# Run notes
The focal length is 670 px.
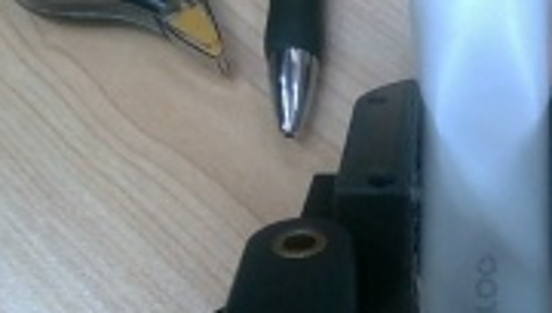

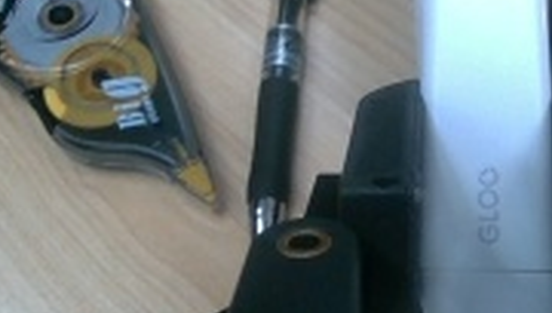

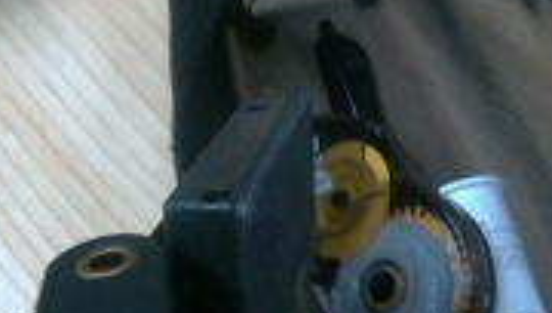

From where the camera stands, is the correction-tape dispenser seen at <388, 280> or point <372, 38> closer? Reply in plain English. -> The nearer one is the correction-tape dispenser seen at <388, 280>.
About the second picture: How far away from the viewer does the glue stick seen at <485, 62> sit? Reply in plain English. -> Maybe 9.8 centimeters.
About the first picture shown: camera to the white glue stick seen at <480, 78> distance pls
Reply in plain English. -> The depth is 9.0 centimeters.
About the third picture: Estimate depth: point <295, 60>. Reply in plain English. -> About 22.3 centimeters from the camera.
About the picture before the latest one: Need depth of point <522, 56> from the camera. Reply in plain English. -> The depth is 9.7 centimeters.
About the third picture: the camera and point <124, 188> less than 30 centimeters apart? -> yes
